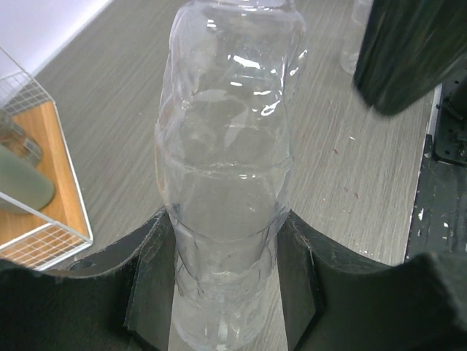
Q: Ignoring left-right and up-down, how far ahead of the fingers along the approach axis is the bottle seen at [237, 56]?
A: 1.3 cm
